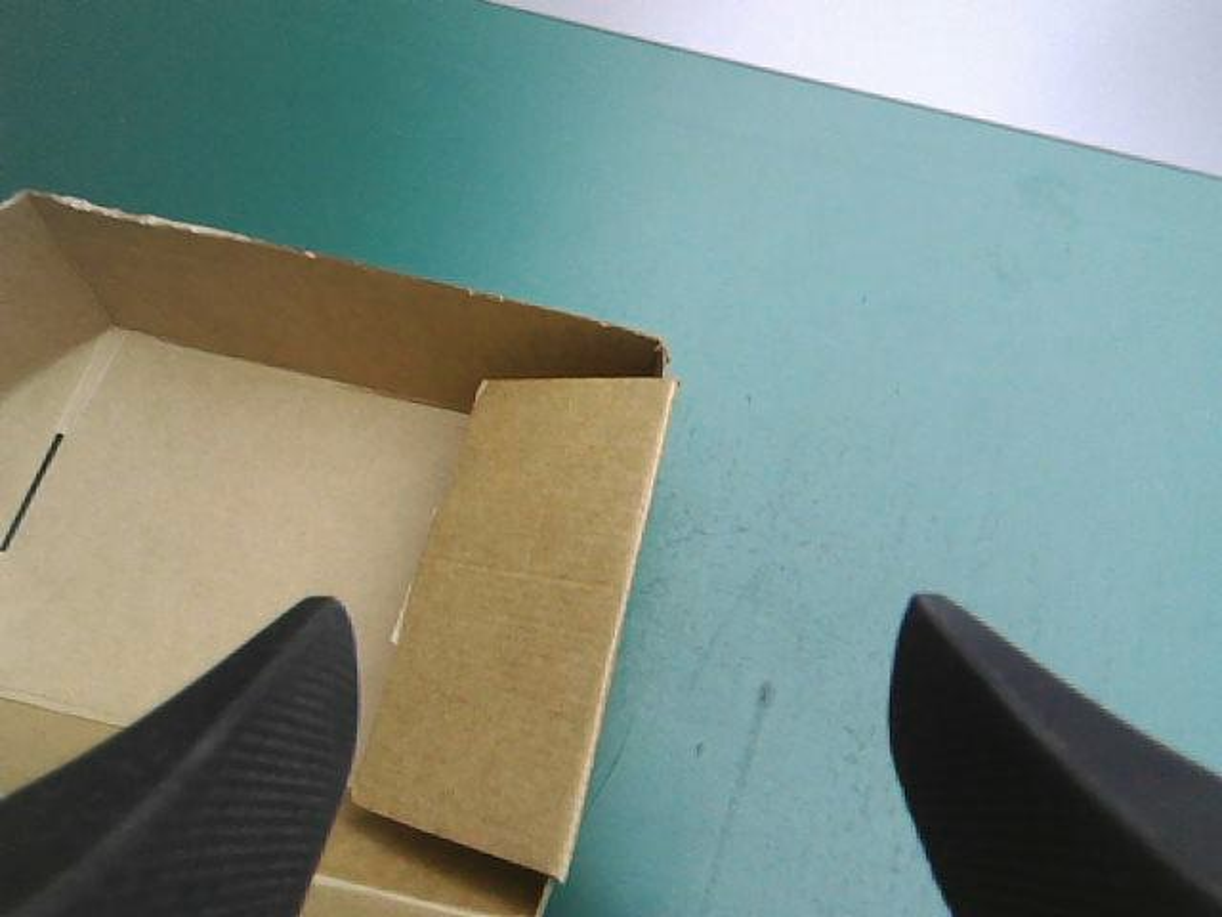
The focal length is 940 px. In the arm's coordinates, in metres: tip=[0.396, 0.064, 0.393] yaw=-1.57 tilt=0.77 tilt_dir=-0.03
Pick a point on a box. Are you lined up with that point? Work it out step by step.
Box: at (249, 428)
Going straight down, the gripper lands at: (588, 751)
Gap right in the image: about -0.165 m
Gap up in the image: about 0.152 m
Image right, in the arm's axes = (cos(yaw), sin(yaw)) = (cos(-1.57), sin(-1.57)) = (0.001, -1.000)
Image up, in the arm's axes = (-sin(yaw), cos(yaw)) = (1.000, 0.001)
Move = gap right * image right + gap up * image up = -0.165 * (0.001, -1.000) + 0.152 * (1.000, 0.001) = (0.152, 0.165) m
New position = tip + move = (0.396, 0.064) + (0.152, 0.165) = (0.548, 0.229) m
Length of the move = sqrt(0.152^2 + 0.165^2) = 0.224 m
Lined up (within 0.02 m)? 0.224 >= 0.02, so no
